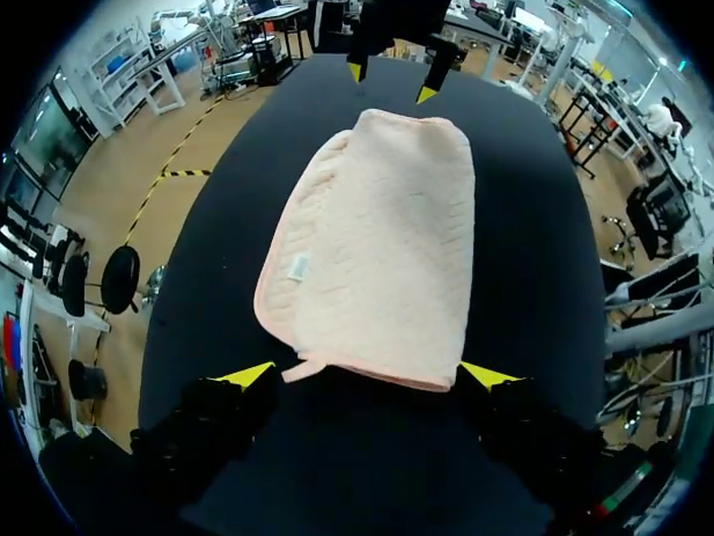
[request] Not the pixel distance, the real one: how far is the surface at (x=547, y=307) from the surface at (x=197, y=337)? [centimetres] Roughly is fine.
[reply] About 43 cm.
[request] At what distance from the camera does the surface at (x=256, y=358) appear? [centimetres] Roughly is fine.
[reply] About 22 cm.
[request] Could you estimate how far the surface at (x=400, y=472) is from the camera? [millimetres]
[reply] About 183 mm.
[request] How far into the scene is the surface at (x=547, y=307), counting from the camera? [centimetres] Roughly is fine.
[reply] About 25 cm.
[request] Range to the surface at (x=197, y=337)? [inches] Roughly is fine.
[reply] About 9 in.
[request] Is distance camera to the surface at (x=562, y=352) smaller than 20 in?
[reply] Yes.
